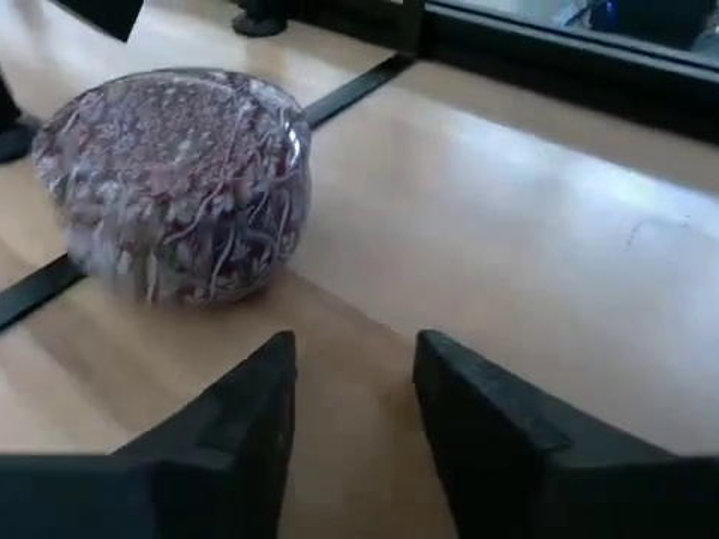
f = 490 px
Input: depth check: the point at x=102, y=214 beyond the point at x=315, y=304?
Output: No.
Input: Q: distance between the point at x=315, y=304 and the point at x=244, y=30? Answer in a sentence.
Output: The real-world distance between the point at x=315, y=304 and the point at x=244, y=30 is approximately 18.4 cm.
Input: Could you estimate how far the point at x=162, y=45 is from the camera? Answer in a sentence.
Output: The range from the camera to the point at x=162, y=45 is 23.4 cm.
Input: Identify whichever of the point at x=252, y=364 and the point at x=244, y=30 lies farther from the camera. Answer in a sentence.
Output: Of the point at x=252, y=364 and the point at x=244, y=30, the more distant from the viewpoint is the point at x=244, y=30.
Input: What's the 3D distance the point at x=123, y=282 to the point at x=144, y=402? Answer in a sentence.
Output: The point at x=123, y=282 and the point at x=144, y=402 sit about 2.7 cm from each other.
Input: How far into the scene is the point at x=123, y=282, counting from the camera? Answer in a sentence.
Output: Looking through the camera, the point at x=123, y=282 is about 9.8 cm away.
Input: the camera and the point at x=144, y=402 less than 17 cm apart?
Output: Yes.
